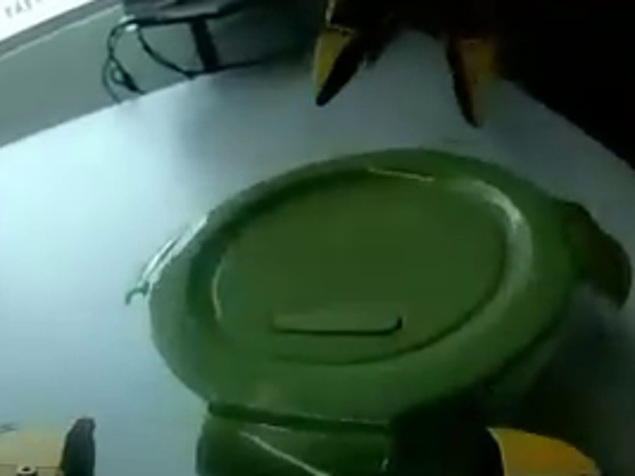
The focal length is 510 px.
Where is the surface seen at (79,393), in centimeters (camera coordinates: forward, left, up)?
(25.9, 13.5, -9.2)

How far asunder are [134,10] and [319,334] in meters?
0.81

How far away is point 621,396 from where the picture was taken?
0.607ft

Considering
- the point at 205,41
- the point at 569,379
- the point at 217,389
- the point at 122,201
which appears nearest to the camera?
the point at 217,389

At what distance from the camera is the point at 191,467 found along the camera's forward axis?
208 mm

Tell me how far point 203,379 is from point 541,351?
10.4 cm

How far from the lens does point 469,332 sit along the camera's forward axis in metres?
0.14

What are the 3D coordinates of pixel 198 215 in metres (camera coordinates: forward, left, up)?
(0.402, 0.097, 0.018)

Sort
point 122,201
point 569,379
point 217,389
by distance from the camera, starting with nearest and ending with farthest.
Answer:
1. point 217,389
2. point 569,379
3. point 122,201

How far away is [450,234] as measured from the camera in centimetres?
19.5

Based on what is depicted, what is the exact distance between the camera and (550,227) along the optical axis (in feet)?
0.56

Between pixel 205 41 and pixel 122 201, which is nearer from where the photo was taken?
pixel 122 201

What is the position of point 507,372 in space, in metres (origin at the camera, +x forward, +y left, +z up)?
(0.130, -0.053, -0.038)

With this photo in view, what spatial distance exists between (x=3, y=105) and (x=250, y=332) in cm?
139.5

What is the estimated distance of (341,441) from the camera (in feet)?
0.40

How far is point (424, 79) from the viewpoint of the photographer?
542mm

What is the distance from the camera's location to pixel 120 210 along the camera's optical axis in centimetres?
44.4

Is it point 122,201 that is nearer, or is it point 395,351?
point 395,351

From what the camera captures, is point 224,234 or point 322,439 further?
point 224,234

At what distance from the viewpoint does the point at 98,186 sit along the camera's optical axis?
508mm

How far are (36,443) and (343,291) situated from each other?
0.388ft

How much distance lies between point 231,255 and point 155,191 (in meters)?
0.28

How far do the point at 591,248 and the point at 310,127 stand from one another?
36.9 cm
